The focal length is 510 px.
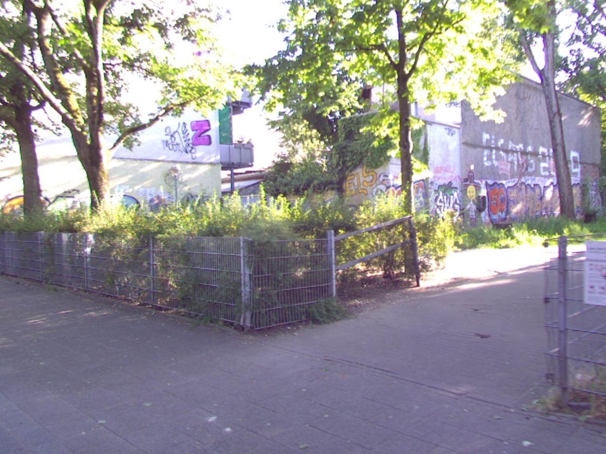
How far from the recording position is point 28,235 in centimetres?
1219

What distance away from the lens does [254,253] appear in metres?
6.12

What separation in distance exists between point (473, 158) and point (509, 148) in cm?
378

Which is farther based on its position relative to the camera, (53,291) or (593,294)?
(53,291)

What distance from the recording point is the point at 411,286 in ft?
29.6

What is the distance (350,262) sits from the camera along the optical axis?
24.9ft

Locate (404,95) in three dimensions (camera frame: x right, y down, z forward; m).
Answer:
(2.13, -2.65, 10.31)

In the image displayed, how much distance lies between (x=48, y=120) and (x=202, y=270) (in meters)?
13.5

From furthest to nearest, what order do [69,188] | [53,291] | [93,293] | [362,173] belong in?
[69,188], [362,173], [53,291], [93,293]

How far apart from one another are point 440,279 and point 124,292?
5.81 meters

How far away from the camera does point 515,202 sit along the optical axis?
2507 cm

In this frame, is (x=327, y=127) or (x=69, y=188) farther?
(x=327, y=127)

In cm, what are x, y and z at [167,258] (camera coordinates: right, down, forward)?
(-201, 44, 793)

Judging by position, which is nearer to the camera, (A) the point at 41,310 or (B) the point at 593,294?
(B) the point at 593,294

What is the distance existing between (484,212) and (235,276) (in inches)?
746

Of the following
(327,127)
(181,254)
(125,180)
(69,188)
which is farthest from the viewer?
(327,127)

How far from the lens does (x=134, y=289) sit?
8351 mm

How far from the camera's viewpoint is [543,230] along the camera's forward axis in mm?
20617

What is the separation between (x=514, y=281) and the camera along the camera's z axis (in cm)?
905

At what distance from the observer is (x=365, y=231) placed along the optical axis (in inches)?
313

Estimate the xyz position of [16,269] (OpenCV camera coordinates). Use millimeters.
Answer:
(-6748, 959, 12931)

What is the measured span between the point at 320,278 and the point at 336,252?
41 centimetres

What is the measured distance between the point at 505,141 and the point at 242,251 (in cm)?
2131
